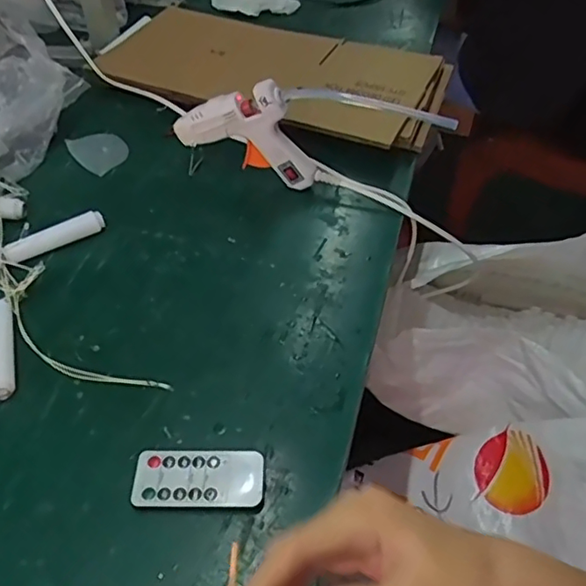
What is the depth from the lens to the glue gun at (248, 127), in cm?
56.7
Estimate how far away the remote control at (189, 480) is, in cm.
37.9
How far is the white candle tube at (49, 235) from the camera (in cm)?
52.9
